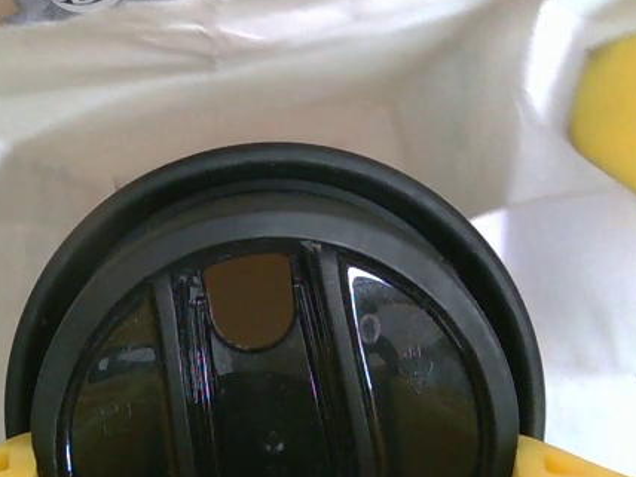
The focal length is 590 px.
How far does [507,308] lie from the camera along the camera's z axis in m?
0.095

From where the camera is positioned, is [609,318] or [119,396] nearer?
[119,396]

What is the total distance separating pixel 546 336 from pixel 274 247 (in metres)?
0.329

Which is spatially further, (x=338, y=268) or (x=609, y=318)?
(x=609, y=318)

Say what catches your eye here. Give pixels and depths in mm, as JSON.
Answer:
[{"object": "coffee cup", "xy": [275, 446], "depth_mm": 84}]

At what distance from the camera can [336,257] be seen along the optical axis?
0.081 meters

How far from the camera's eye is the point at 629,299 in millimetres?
380

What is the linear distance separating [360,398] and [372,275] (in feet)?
0.057

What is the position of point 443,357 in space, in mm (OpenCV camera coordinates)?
(18, 17, 85)

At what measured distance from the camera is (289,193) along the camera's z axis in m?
0.083

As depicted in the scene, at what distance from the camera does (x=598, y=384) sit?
1.201ft

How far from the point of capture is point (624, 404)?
14.35 inches

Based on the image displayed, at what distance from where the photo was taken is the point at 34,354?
0.087 meters

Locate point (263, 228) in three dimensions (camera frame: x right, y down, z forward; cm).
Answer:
(-0.7, -0.1, 7.9)

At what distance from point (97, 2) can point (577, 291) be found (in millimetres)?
353

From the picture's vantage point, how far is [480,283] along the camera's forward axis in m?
0.096

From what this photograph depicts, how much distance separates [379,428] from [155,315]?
0.036m
